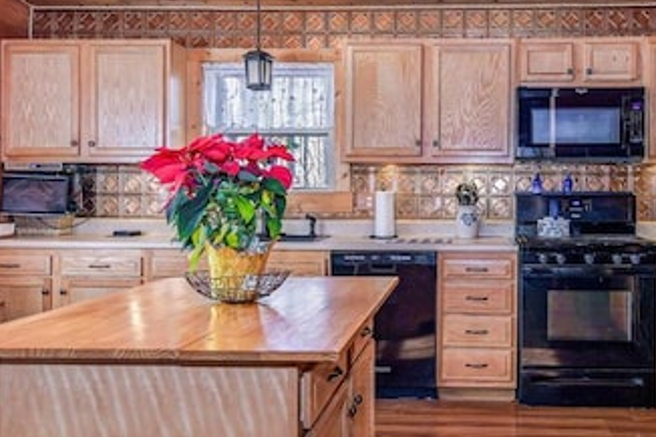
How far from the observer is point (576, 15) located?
435cm

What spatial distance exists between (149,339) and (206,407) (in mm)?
203

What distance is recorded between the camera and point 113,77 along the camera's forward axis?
464cm

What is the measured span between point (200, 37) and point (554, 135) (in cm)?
265

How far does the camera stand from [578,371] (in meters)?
3.79

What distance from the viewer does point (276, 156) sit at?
195 centimetres

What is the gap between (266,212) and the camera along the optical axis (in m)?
1.93

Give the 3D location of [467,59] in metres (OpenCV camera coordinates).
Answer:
(0.91, -1.03, 4.18)

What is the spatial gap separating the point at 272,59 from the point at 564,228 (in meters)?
2.17

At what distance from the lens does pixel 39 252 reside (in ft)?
14.9

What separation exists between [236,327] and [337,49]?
3.21 metres

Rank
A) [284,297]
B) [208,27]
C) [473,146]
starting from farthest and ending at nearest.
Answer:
[208,27]
[473,146]
[284,297]

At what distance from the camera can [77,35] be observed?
5.14 m

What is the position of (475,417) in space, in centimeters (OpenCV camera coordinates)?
(84, 112, 370)

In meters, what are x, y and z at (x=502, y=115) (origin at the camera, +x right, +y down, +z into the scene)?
(1.13, -0.67, 4.15)

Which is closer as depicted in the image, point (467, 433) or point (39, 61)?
point (467, 433)

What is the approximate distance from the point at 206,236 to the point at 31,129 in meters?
3.33

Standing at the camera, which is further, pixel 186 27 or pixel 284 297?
pixel 186 27

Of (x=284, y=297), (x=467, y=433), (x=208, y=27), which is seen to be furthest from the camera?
(x=208, y=27)

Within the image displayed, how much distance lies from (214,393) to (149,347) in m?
0.18

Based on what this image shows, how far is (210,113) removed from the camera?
191 inches

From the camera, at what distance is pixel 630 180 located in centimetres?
423
